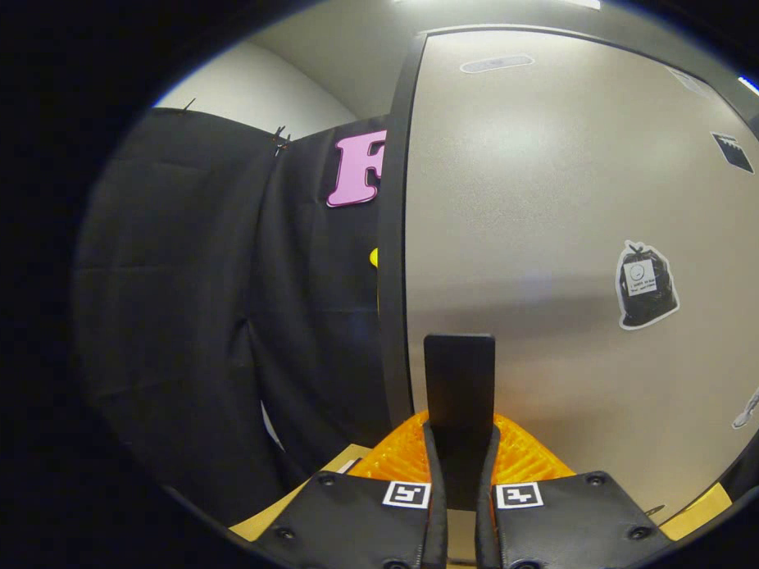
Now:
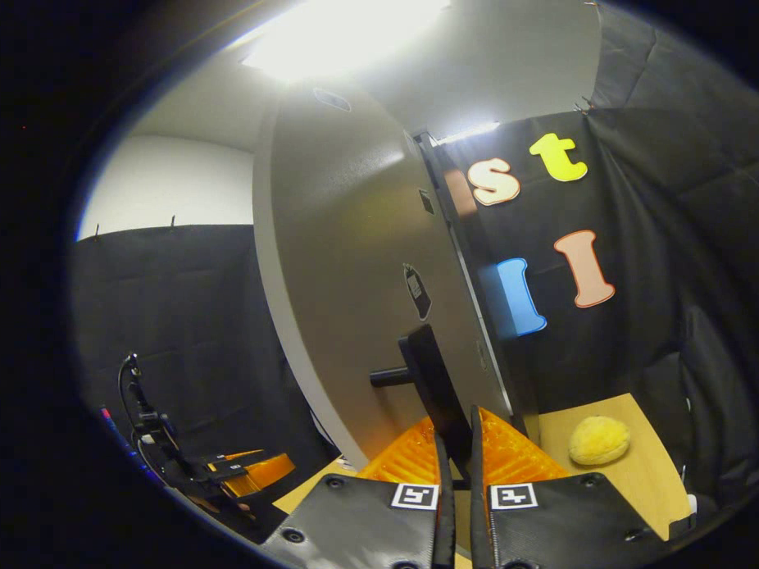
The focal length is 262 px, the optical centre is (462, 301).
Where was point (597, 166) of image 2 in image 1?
hidden
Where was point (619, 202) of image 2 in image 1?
hidden
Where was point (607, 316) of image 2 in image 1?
hidden
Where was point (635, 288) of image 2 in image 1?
hidden
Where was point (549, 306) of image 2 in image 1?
hidden
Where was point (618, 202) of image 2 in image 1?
hidden
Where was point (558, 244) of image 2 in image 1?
hidden
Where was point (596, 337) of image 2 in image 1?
hidden
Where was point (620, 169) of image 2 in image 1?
hidden
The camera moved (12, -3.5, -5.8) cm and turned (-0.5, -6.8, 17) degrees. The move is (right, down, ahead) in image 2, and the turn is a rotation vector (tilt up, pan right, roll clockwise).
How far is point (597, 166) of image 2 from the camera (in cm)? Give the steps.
Same point in image 1: hidden, so can't triangulate
Depth by eye ~ 84.3 cm
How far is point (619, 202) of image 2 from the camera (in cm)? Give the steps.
Same point in image 1: hidden, so can't triangulate
Depth by eye ~ 82.6 cm
